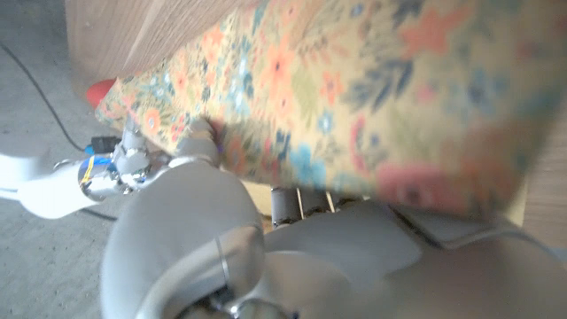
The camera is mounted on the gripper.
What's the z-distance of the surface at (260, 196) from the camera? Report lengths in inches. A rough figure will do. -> roughly 18 inches
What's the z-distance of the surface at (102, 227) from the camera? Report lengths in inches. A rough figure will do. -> roughly 30 inches
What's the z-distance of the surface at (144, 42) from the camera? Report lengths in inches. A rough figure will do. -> roughly 12 inches
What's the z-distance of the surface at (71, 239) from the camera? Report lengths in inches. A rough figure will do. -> roughly 28 inches
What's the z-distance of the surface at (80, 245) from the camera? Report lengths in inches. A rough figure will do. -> roughly 29 inches
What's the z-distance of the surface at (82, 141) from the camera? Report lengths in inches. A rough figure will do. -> roughly 31 inches
